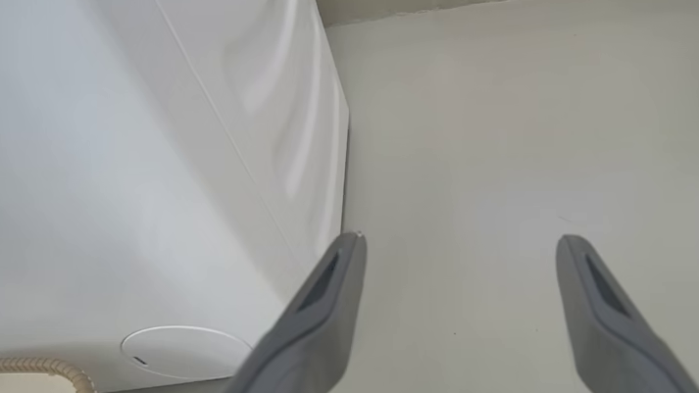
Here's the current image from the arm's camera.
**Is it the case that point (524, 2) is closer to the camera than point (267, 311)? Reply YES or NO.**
NO.

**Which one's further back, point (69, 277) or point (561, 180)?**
point (561, 180)

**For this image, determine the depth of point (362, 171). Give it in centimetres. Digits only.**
67.5

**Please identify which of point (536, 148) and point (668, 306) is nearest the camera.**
point (668, 306)

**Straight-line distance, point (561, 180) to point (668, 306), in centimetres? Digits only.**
19.7

